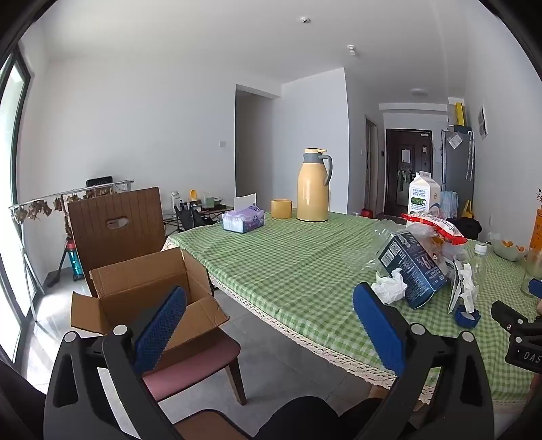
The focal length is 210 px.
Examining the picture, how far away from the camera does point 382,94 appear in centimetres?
322.2

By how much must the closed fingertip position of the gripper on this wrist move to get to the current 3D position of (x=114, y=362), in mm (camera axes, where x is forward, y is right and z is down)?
(-86, -52, 11)

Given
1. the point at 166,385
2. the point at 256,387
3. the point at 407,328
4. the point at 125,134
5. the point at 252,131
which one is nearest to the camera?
the point at 407,328

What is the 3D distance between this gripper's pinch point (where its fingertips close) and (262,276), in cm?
30.2

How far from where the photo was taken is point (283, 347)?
43.84 inches

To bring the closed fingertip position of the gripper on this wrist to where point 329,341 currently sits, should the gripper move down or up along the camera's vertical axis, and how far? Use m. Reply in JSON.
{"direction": "down", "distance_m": 0.123}

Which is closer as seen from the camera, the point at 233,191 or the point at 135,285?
the point at 135,285

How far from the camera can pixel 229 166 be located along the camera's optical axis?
9.921ft

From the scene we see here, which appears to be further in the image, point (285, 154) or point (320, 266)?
point (285, 154)

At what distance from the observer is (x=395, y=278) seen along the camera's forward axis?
0.951 ft

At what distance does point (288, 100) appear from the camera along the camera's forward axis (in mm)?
3330

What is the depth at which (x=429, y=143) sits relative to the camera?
133.29 inches

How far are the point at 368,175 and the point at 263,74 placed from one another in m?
2.756

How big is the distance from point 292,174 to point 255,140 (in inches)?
46.81

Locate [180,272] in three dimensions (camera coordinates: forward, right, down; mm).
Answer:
(581, -267, 137)

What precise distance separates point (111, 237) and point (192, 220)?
117.4 cm

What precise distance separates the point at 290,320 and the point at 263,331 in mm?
1101

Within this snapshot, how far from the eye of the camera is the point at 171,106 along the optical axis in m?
2.178

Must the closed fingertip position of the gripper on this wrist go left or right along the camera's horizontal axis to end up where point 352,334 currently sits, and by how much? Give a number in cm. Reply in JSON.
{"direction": "right", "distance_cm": 11.6}

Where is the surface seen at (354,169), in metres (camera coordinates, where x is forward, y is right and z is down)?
(3.056, 1.372, -0.926)

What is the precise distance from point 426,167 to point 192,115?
4777 millimetres

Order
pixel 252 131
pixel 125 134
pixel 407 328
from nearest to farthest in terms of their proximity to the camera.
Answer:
pixel 407 328
pixel 125 134
pixel 252 131

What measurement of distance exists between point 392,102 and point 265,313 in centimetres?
520.6

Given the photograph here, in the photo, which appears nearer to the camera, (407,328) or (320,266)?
(407,328)

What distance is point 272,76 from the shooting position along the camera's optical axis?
119.39 inches

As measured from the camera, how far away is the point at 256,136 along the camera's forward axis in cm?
402.7

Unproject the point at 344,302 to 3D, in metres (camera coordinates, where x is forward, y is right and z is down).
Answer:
(0.322, 0.127, 0.127)
